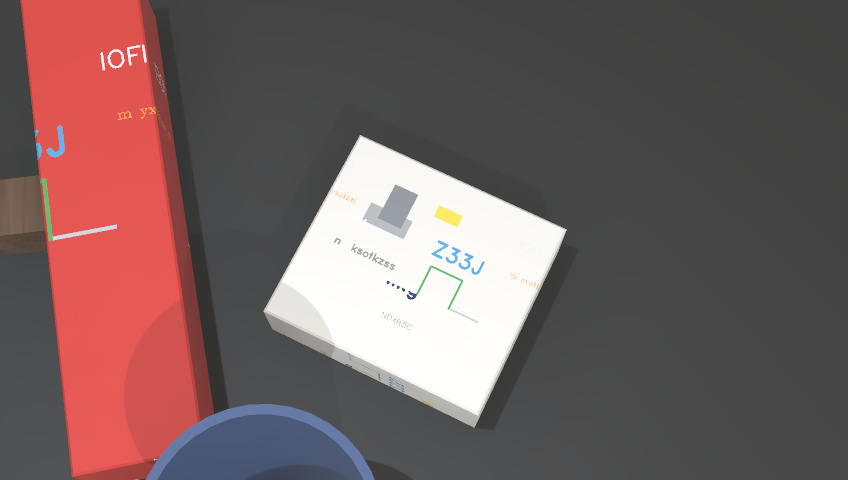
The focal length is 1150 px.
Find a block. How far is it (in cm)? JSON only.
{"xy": [21, 216], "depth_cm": 42.9}
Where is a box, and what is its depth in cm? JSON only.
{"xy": [415, 279], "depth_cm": 41.5}
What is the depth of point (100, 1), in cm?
44.0
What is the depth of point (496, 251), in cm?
41.8
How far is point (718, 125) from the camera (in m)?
0.465
